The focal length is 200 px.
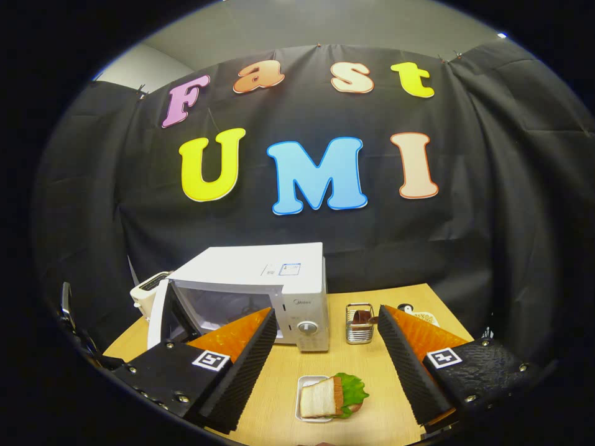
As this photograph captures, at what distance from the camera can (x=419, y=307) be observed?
50.1 cm

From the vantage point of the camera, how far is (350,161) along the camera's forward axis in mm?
669

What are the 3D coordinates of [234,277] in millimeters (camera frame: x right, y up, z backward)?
(-149, -141, -430)

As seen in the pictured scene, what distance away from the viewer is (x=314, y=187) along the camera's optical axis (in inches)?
27.43

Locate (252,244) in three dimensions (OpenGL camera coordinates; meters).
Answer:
(-0.175, -0.091, -0.739)

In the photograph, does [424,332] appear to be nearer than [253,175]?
Yes

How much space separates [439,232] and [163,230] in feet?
3.843

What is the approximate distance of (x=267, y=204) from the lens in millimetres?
711

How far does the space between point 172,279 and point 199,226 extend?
0.342 meters

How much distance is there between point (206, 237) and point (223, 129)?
0.489 meters

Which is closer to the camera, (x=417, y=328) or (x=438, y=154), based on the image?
(x=417, y=328)

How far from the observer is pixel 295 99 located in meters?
0.637

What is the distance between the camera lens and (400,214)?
66.3cm

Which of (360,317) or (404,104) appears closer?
(360,317)

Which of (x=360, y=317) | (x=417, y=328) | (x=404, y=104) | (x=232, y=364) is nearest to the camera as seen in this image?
(x=232, y=364)

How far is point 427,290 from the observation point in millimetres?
582

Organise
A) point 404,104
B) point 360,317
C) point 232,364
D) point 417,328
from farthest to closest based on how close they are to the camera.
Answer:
point 404,104
point 360,317
point 417,328
point 232,364

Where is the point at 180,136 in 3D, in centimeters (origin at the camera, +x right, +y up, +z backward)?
(-53.3, 42.4, -68.0)

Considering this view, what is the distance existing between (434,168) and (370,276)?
0.555 metres

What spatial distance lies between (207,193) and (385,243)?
0.710 meters

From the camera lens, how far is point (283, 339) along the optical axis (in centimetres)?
44.1

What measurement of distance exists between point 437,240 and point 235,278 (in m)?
0.719

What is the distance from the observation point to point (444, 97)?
1.751 ft
